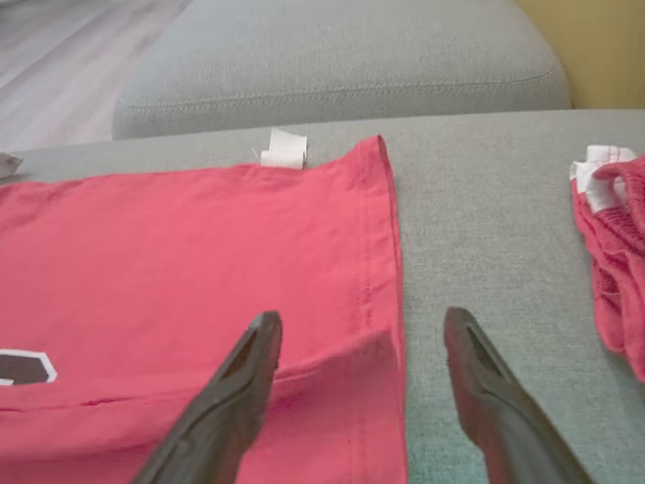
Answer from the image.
How much greater is the camera distance to the garment at (153, 240) than to the point at (518, 252) (inches)? -> It's 1.3 inches farther away.
Range to the point at (54, 377) (inches)? -> It's roughly 6.6 inches from the lens.
ok so the point at (531, 266) and the point at (446, 146), which one is further away from the camera in this shot -> The point at (446, 146), by depth.
The point at (142, 277) vs the point at (389, 111), which is nearer the lens? -> Should be the point at (142, 277).
Compute the depth of the point at (417, 93) in camera coordinates. Answer in inches. -> Its depth is about 18.0 inches.
